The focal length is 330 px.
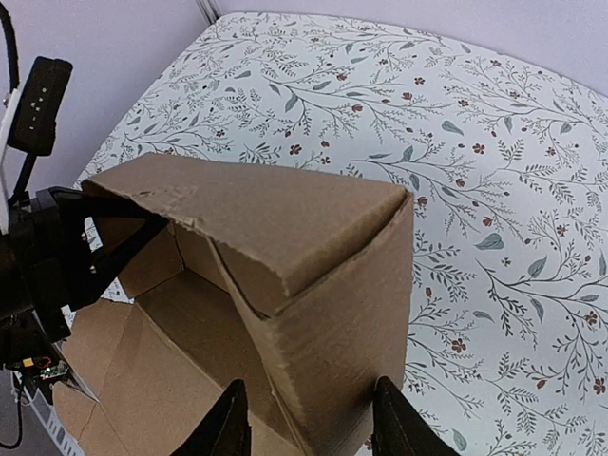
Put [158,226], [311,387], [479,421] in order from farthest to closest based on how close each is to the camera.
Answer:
[479,421]
[158,226]
[311,387]

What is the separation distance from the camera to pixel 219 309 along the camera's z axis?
191mm

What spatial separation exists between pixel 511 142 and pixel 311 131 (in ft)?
0.88

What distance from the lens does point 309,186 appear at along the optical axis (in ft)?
0.31

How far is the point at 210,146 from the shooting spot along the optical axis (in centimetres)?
45.1

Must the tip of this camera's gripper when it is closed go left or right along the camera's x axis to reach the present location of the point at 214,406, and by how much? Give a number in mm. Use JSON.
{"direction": "left", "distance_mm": 25}

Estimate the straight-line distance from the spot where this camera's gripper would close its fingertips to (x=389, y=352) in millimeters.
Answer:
29

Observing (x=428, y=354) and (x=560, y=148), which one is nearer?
(x=428, y=354)

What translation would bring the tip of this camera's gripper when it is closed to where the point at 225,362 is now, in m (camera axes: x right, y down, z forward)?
(-0.044, 0.021, 0.069)

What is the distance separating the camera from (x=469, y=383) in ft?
0.84

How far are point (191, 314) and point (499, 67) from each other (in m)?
0.53

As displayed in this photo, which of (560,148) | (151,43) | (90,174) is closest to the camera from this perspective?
(560,148)

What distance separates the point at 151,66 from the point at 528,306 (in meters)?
0.79

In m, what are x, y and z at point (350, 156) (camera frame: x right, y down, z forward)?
(0.055, -0.086, 0.390)

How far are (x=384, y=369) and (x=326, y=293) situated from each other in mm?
52

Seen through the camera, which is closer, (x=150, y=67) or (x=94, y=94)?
(x=94, y=94)

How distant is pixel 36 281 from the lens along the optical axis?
11.9 centimetres

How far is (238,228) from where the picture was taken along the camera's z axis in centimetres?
7.7

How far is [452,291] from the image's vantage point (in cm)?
29.7

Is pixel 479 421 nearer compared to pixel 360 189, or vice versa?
pixel 360 189

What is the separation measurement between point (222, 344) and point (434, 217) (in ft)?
0.85

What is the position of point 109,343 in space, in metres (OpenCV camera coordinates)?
(-0.142, 0.085, 0.195)

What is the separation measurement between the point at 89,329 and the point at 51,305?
0.09 metres

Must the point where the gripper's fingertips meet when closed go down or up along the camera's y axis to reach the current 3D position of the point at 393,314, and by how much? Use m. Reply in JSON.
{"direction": "up", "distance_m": 0.026}

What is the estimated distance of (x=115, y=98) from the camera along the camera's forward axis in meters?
0.56

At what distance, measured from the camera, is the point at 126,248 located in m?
0.19

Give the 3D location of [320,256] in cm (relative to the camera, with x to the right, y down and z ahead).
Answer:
(0.3, 0.6, 6.5)
